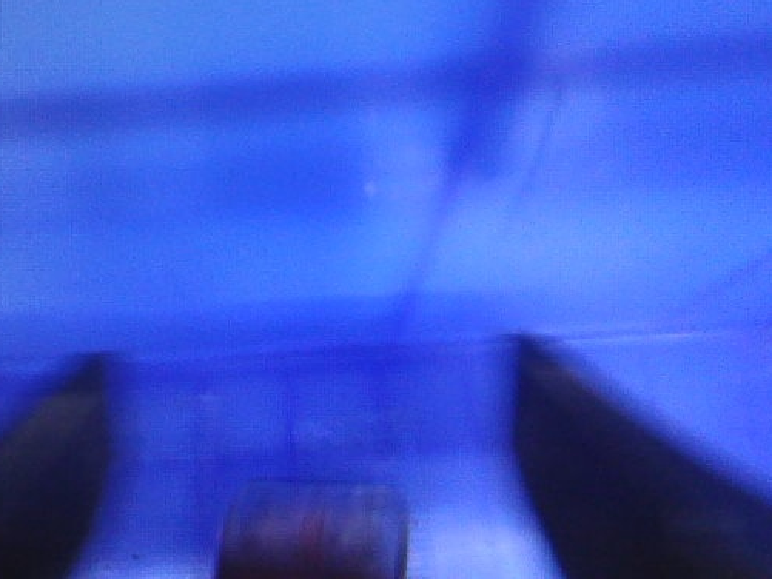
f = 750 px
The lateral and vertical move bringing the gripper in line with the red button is 0.1 inches right and 2.0 inches down.
